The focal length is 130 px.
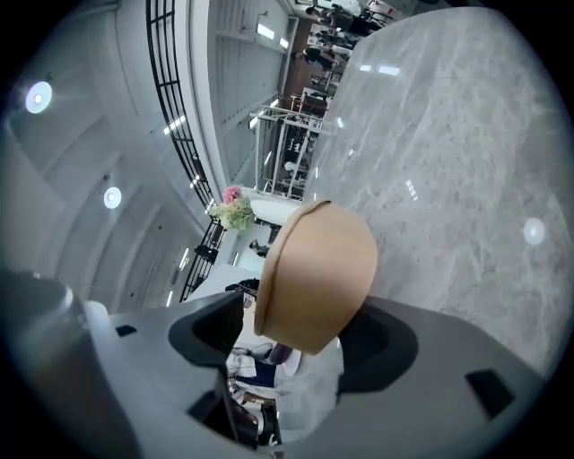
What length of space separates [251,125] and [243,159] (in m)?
1.329

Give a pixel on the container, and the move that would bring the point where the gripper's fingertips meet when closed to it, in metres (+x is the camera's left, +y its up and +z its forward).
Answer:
(316, 273), offset (-0.034, 0.010, 0.015)

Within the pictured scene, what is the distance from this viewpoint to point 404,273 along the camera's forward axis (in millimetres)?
92

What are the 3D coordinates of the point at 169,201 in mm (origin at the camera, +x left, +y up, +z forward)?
(4787, 1090, 4447)

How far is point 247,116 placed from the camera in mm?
3252

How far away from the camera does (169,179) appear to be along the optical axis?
3.565 meters

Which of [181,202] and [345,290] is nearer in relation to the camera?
[345,290]

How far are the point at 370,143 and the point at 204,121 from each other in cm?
275.3

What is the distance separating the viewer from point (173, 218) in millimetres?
5380

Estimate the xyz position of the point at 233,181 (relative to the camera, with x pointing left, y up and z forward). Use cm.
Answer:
(165.7, 144.9, 394.5)

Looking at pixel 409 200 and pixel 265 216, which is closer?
pixel 409 200

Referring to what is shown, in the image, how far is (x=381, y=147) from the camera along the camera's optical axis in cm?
14.7

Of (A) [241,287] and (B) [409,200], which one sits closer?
(B) [409,200]

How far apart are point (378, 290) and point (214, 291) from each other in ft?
12.699

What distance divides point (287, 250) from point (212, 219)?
6.235 m

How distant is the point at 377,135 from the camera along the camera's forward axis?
6.25 inches

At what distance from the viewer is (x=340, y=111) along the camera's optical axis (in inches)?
14.35

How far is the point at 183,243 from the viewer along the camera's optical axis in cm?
633.0
